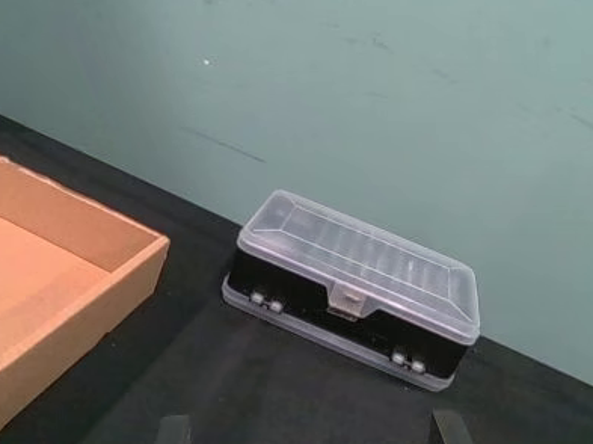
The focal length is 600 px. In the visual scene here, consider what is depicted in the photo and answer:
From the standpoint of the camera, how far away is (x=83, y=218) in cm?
35.5

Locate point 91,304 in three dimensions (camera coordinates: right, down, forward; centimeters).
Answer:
(-9.6, 3.9, 27.4)

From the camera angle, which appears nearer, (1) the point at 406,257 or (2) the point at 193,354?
(2) the point at 193,354

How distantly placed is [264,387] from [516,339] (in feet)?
1.626

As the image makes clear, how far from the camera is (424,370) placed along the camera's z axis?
1.181ft

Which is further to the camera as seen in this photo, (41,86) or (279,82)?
(41,86)

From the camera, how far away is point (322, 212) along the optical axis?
16.69 inches

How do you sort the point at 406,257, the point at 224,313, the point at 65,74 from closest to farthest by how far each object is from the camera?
the point at 224,313 → the point at 406,257 → the point at 65,74

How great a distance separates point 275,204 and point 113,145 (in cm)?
45.3

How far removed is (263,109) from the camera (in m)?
0.715

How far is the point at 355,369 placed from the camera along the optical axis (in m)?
0.365

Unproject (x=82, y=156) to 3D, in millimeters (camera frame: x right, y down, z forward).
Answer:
(-175, -54, 477)

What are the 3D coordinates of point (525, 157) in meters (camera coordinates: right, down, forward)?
(0.245, -0.069, 0.648)

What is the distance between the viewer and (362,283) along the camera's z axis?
0.362 metres

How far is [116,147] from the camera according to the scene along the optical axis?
0.793m

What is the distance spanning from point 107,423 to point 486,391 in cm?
24.4

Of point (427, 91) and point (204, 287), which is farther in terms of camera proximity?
point (427, 91)

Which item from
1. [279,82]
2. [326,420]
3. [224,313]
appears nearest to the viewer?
[326,420]

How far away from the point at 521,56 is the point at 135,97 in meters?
0.459

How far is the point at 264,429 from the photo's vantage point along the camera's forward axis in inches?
11.64

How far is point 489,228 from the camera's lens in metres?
0.687

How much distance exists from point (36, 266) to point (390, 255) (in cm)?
22.3

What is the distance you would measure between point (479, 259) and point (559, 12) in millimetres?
276
